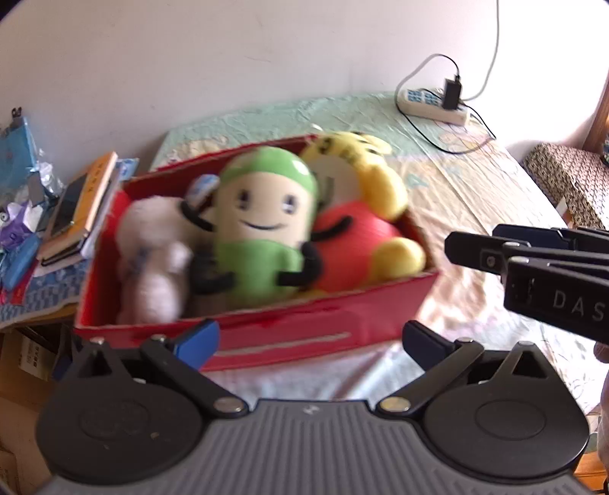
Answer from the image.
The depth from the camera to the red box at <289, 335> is twenty-one centimetres.
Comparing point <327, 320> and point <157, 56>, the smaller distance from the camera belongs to point <327, 320>.
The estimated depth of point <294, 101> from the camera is sixty-three centimetres.
